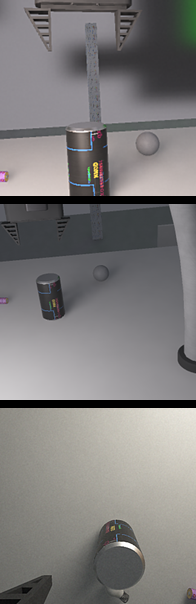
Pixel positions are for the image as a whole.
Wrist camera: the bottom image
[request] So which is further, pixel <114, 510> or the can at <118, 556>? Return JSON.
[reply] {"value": "pixel <114, 510>"}
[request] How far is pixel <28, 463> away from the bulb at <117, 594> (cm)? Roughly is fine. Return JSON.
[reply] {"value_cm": 29}
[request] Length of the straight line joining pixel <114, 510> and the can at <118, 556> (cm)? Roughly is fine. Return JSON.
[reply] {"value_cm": 13}
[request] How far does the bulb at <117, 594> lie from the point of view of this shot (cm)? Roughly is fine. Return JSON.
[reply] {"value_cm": 33}
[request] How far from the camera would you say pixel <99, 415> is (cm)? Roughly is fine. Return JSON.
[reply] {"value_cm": 31}
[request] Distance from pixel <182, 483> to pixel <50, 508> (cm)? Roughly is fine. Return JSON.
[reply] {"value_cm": 25}
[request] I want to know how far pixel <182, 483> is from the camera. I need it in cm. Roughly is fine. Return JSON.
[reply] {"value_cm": 31}
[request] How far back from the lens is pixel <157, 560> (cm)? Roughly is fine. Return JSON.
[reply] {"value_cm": 34}
